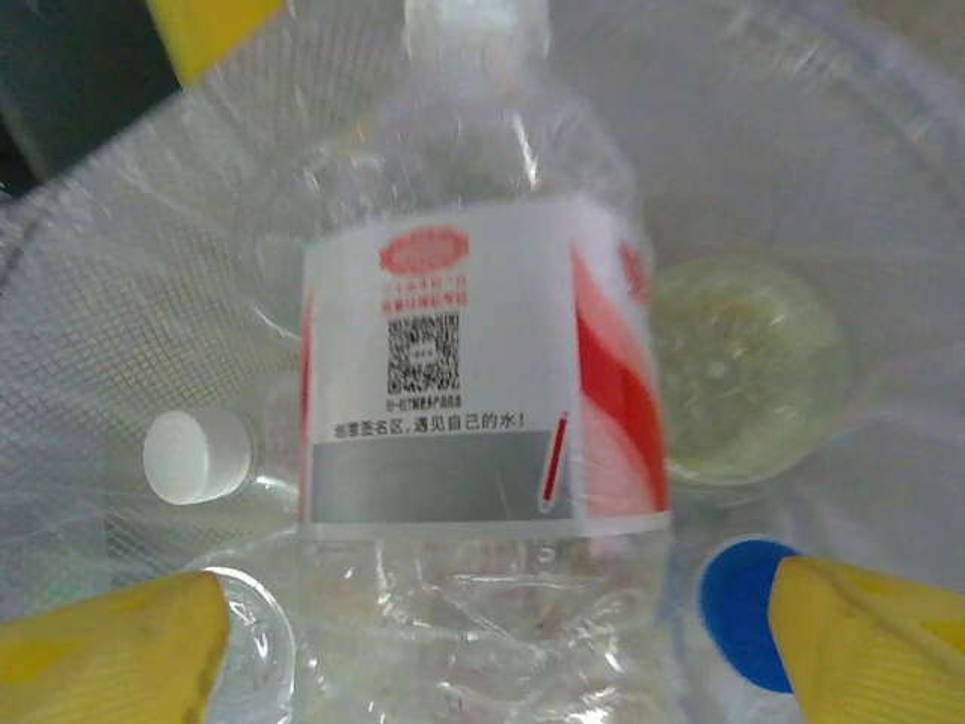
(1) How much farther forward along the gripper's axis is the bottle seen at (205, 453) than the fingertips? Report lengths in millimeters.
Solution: 90
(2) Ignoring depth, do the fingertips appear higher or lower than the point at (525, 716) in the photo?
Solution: higher
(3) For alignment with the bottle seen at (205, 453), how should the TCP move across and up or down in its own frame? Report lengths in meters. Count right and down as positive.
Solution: [-0.093, 0.034]
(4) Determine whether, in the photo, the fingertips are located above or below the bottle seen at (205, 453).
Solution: below
